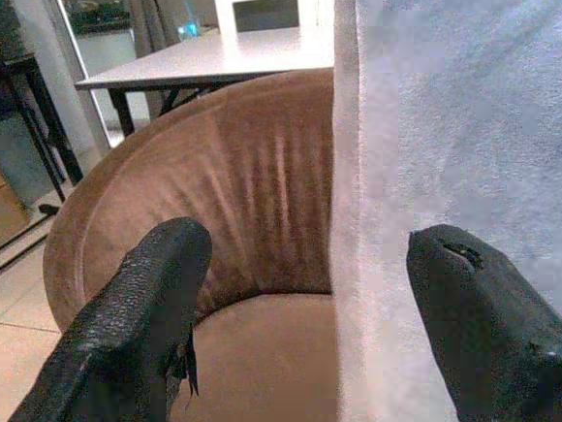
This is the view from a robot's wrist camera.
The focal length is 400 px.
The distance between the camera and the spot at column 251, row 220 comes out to 69.0cm.
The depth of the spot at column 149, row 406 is 6.7cm.
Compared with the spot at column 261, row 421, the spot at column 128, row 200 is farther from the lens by 10.7cm.
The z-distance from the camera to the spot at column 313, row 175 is 66.2cm.
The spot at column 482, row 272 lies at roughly 7.5cm from the camera.
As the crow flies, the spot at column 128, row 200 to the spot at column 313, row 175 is 29.7cm.
